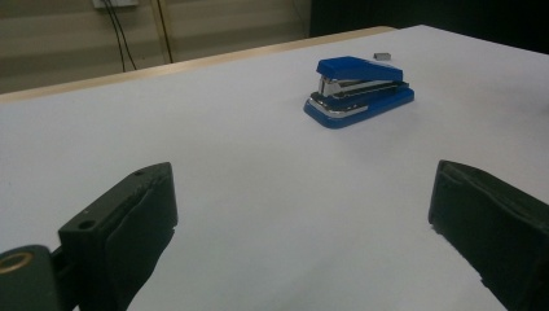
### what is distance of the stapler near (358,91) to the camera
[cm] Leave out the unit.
30.0

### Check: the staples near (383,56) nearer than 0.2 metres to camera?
no

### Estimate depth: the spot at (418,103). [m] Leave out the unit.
0.333

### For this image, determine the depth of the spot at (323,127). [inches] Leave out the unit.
11.4

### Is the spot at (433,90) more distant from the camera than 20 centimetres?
yes

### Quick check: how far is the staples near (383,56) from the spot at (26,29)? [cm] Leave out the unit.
130.9

